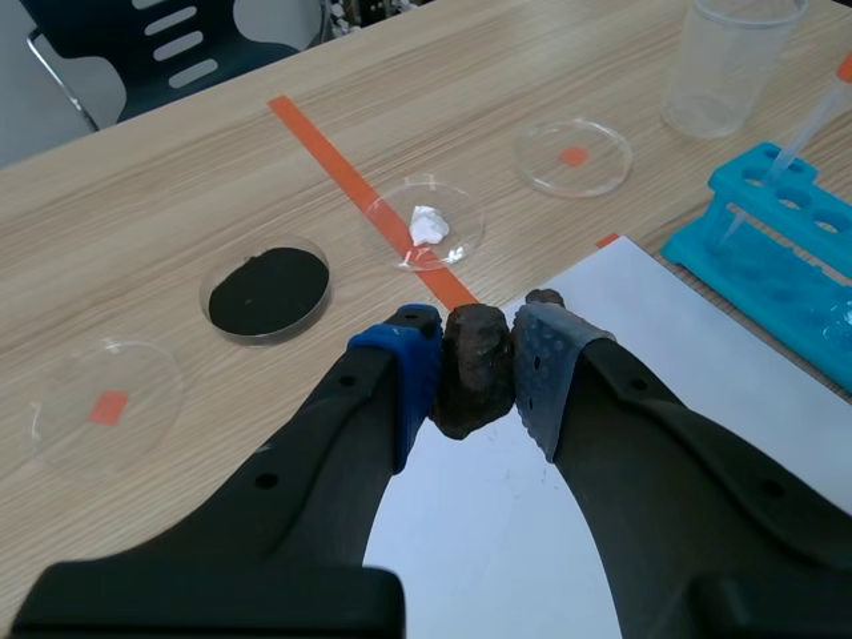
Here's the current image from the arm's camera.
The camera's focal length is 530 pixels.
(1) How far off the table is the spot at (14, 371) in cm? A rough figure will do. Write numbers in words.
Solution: zero centimetres
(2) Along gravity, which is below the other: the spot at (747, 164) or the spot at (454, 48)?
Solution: the spot at (454, 48)
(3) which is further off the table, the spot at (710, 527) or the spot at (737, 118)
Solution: the spot at (710, 527)
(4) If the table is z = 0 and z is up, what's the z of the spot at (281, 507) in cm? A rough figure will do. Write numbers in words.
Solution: twenty centimetres
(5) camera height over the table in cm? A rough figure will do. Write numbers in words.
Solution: twenty-eight centimetres
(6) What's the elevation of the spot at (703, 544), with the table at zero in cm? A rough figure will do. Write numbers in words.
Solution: nineteen centimetres
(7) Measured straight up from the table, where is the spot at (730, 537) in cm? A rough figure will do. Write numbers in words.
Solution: twenty centimetres
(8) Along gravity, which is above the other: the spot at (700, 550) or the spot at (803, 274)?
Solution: the spot at (700, 550)
